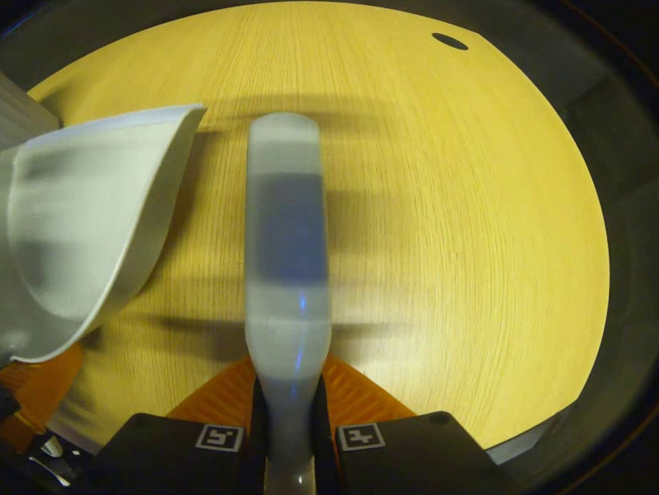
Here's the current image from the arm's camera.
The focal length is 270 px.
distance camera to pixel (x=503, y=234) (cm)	16.6
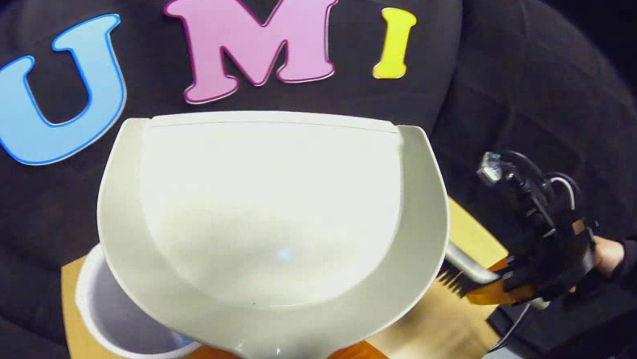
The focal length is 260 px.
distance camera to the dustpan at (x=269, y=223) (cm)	14.8
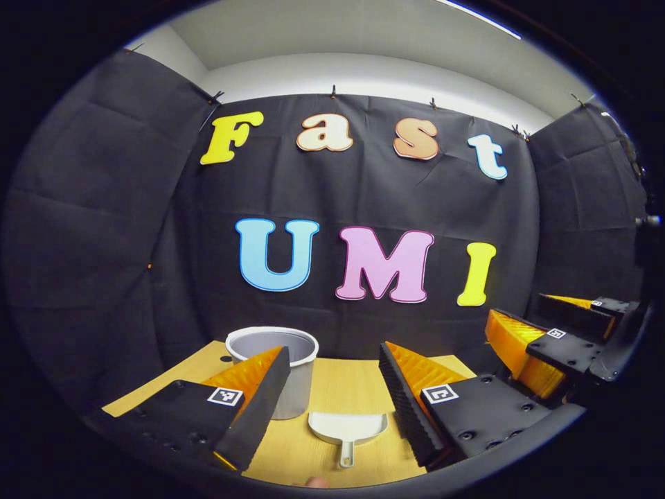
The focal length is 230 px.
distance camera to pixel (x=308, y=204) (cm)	69.3
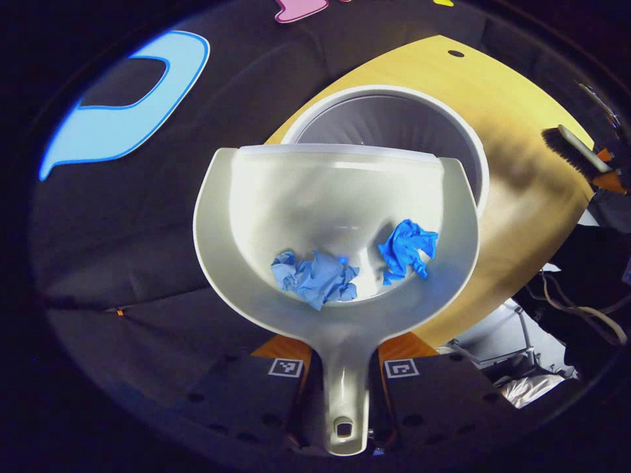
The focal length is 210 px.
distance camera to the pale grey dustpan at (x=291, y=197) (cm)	15.4
